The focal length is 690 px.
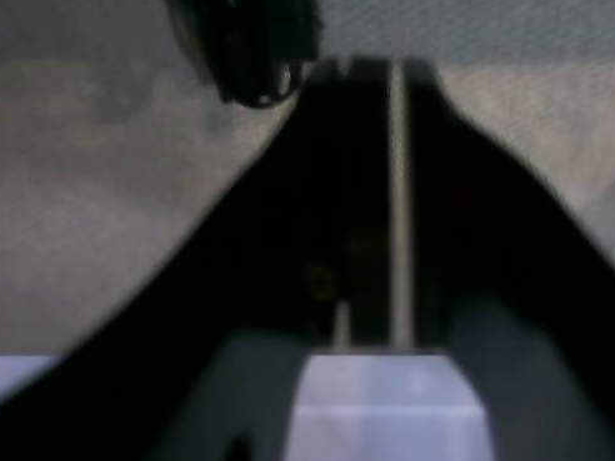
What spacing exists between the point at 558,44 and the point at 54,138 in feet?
1.821

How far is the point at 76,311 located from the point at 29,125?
0.348 metres

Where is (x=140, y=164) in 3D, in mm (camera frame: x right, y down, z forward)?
(-189, -79, 818)

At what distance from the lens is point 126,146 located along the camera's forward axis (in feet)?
2.621

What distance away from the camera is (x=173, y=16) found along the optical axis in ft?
2.180

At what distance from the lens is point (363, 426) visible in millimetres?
1093

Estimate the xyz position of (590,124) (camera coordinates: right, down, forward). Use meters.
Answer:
(0.314, -0.117, 0.720)

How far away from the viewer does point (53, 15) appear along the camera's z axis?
674 millimetres

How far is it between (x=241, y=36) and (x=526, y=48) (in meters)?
0.281

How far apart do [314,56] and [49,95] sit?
0.296 meters

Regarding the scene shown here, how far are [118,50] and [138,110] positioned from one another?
0.249 ft

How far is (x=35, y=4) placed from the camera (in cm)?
66.8

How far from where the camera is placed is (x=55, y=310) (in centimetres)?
104.6

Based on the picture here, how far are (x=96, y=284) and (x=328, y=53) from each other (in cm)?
50.8

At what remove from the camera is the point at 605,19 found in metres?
0.622

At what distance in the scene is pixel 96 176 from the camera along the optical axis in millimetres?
837

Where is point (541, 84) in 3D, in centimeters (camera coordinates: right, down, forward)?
(24.6, -15.3, 68.4)

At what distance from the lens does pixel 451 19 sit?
2.084 ft
